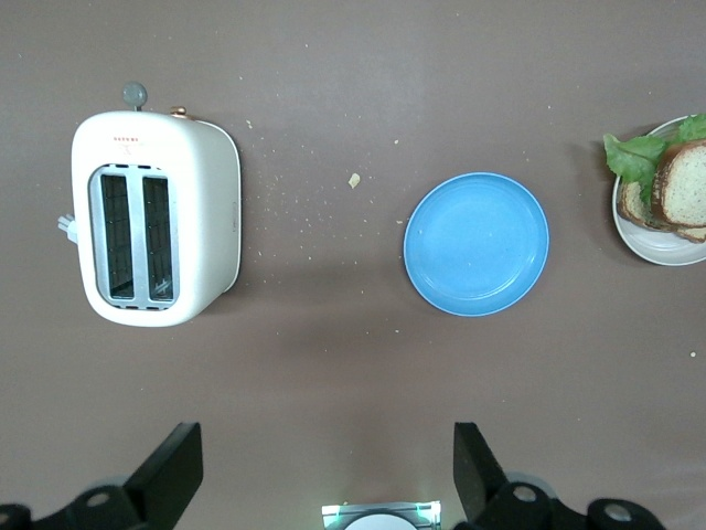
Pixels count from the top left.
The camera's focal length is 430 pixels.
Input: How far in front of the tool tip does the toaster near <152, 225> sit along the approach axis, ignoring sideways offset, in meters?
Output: 0.288
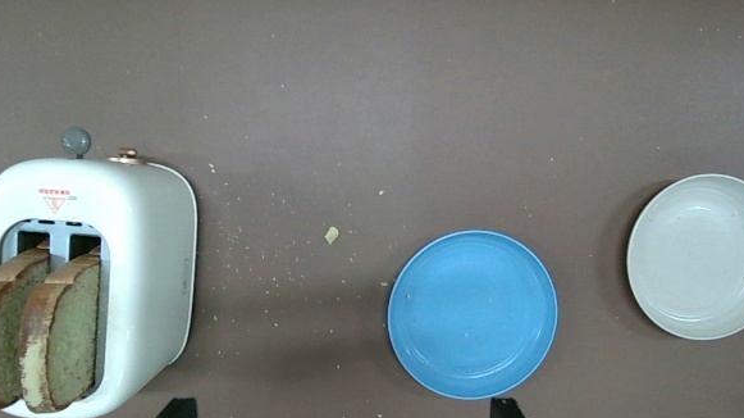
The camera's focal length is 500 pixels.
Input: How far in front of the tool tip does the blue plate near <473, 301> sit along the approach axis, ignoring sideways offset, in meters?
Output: 0.419
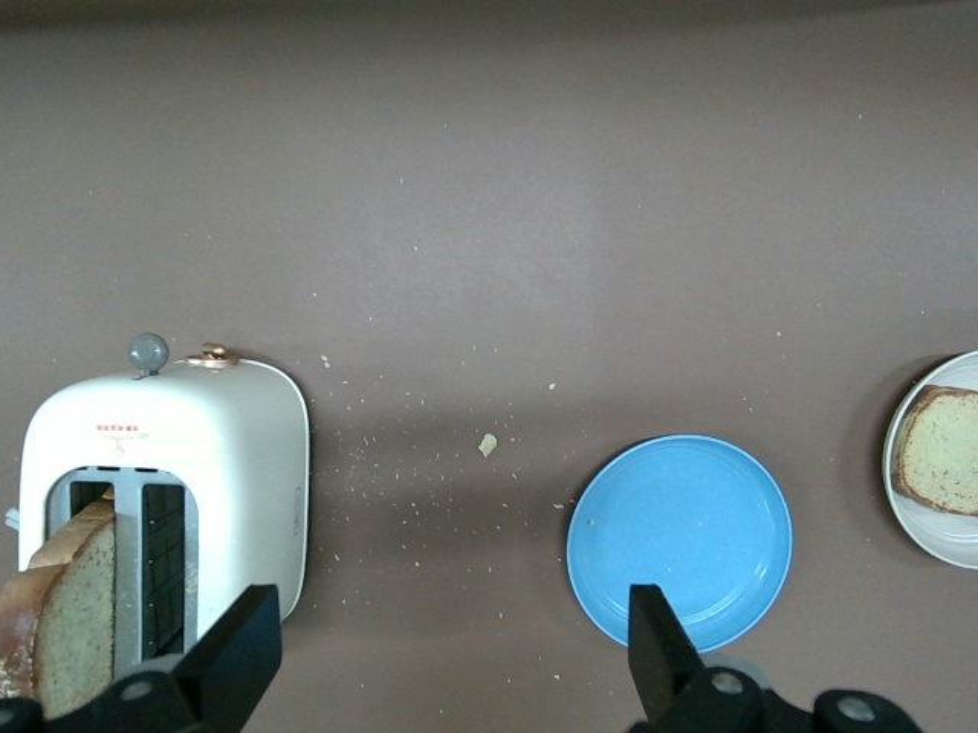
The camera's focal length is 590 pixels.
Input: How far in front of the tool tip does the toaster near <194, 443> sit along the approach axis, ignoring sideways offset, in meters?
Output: 0.183
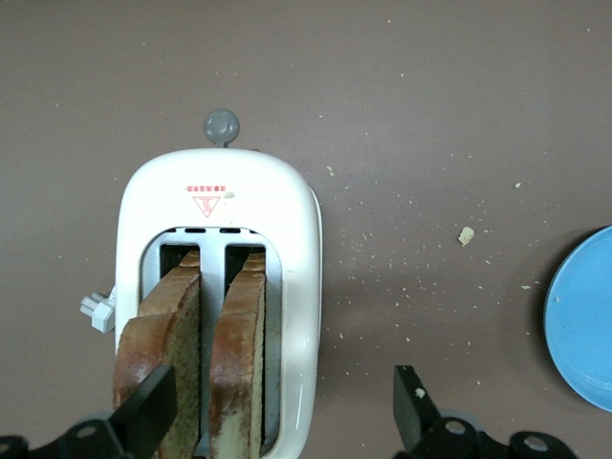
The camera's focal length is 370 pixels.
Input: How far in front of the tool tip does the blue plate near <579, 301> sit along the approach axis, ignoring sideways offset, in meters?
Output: 0.214
